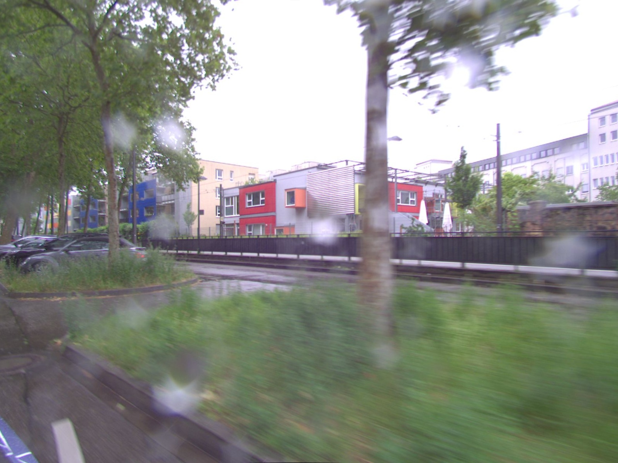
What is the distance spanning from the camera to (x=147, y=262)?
35.2 feet

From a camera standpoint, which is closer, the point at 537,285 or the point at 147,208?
the point at 537,285

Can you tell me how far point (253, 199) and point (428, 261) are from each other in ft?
111

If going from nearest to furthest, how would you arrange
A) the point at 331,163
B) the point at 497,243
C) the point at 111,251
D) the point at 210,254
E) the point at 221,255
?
the point at 497,243 < the point at 111,251 < the point at 221,255 < the point at 210,254 < the point at 331,163

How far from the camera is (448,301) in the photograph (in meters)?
11.3

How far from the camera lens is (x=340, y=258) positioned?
14.7 m

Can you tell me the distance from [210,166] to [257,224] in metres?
19.9

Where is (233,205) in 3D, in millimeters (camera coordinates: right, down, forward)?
(-10376, -3489, 52612)

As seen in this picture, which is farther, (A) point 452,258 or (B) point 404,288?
(B) point 404,288

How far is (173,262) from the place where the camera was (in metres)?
11.6

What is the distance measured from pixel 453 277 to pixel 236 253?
460 inches

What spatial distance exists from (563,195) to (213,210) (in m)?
45.7

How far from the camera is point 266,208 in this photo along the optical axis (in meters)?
41.3

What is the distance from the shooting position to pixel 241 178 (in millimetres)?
62012

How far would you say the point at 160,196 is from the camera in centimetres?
5991

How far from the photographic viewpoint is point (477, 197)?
2234 centimetres

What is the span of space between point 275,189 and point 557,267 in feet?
109

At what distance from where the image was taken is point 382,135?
13.0 ft

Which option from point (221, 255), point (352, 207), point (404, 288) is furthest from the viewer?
point (352, 207)

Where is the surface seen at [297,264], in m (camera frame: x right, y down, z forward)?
(-0.50, 1.34, 16.16)

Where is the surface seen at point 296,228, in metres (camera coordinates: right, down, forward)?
(-1.31, -0.27, 38.17)

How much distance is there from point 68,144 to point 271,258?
11.5 metres
